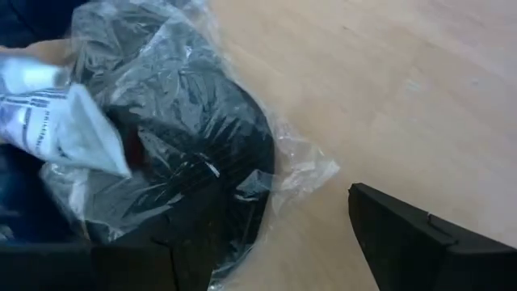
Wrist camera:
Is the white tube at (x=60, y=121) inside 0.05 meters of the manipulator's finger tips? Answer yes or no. No
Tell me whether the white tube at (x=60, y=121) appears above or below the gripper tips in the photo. Above
